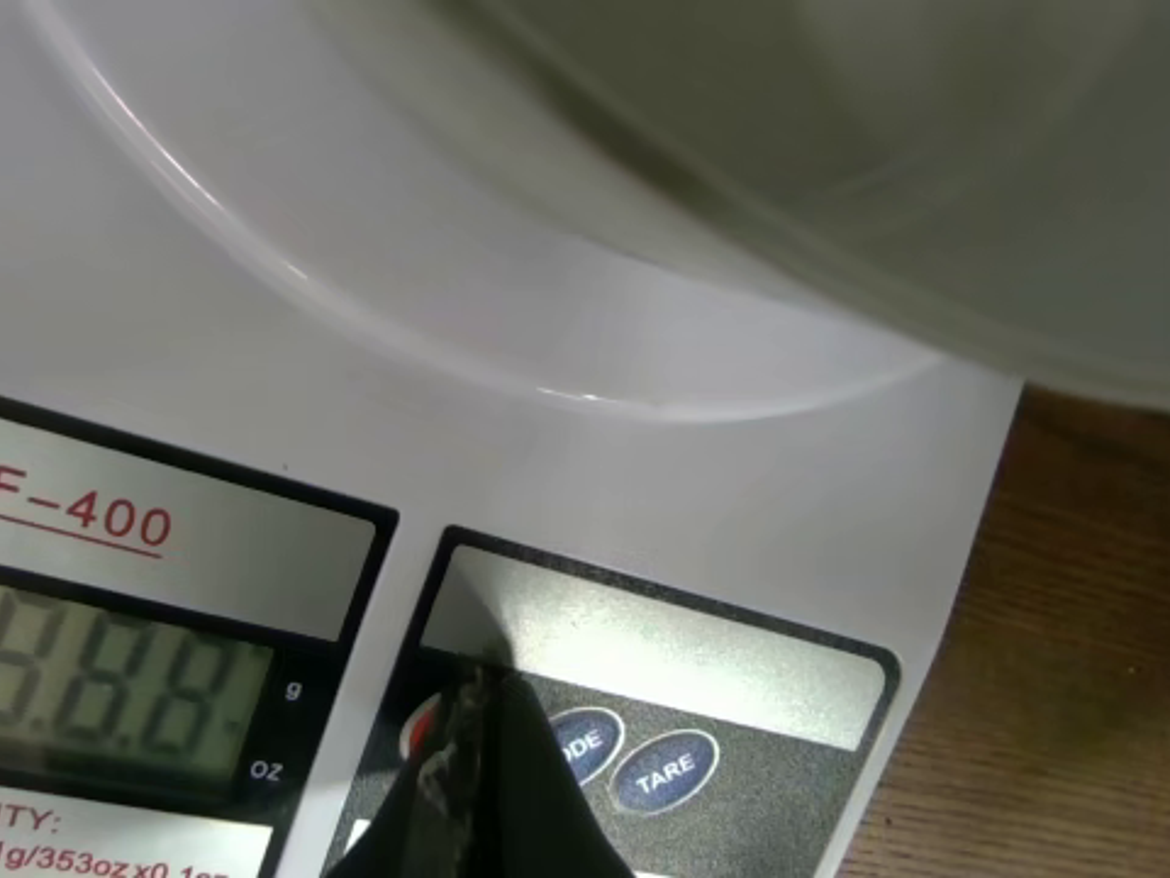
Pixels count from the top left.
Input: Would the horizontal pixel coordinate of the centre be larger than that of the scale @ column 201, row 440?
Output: yes
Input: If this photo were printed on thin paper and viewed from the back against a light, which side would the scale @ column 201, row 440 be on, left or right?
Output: right
